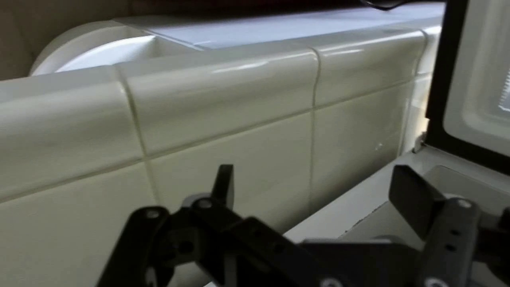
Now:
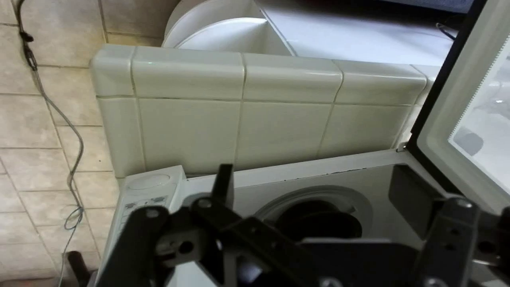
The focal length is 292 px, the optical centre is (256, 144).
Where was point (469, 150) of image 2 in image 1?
out of view
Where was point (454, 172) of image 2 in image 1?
out of view
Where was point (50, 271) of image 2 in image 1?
out of view
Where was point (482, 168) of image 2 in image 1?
out of view
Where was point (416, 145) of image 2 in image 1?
[444, 132]
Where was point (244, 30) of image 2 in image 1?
[126, 58]
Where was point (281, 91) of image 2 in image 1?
[221, 114]
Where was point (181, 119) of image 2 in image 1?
[8, 252]
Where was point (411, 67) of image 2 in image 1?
[390, 26]
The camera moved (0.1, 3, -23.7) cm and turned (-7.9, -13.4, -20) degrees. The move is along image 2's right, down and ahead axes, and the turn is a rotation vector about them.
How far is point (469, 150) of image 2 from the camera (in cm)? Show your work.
Match in image 1: out of view, so can't triangulate
Depth ≈ 43.7 cm
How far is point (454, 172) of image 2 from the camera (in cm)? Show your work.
Match in image 1: out of view, so can't triangulate
Depth ≈ 43.4 cm
